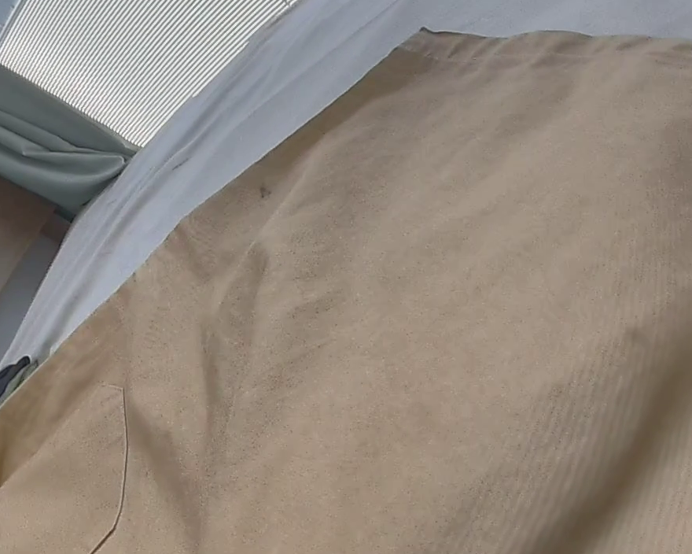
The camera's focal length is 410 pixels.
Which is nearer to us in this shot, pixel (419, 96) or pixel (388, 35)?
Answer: pixel (419, 96)
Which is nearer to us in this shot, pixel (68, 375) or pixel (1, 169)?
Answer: pixel (68, 375)
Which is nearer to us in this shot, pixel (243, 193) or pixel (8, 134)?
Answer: pixel (243, 193)
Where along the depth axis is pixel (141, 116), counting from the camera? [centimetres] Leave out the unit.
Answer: 109.0
